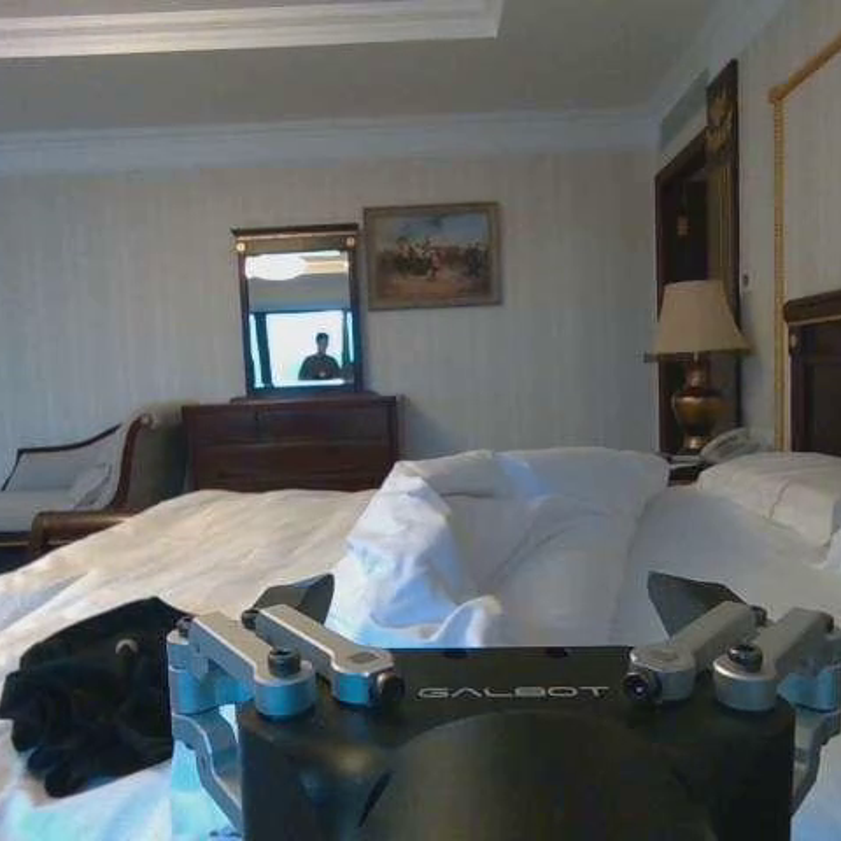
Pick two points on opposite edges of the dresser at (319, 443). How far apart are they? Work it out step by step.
Real span ≈ 110.8 cm
Opposite edges: (190, 452), (396, 439)
Apparent span = √((396 − 190)² + (452 − 439)²) = 206 px
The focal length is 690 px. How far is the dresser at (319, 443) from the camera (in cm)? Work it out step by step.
Distance = focal length × real span ÷ apparent span = 690 × 110.8 ÷ 206 = 371.1 cm
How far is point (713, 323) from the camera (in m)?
2.73
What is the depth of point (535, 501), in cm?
111.8
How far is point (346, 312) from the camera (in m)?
4.09
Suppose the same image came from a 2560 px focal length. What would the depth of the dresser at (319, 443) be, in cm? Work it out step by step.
Distance = focal length × real span ÷ apparent span = 2560 × 110.8 ÷ 206 = 1376.9 cm
